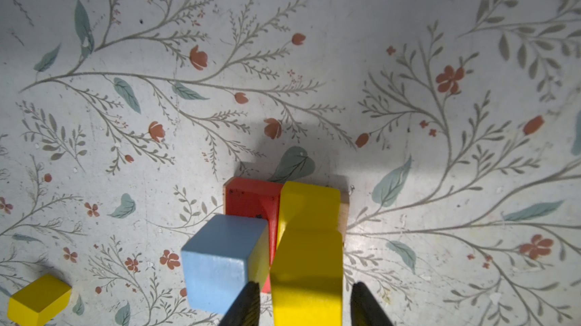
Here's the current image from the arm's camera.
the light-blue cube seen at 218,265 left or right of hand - left
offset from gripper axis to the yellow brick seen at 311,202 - 0.2 inches to the right, 0.8 inches up
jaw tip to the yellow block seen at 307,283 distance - 0.3 inches
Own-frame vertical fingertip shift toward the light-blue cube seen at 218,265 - up
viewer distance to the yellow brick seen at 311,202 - 4.5 inches
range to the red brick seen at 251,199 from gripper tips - 1.9 inches
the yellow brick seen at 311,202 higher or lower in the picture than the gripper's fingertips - higher
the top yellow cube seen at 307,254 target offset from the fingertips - 0.1 inches to the right, 0.4 inches up, 0.4 inches forward
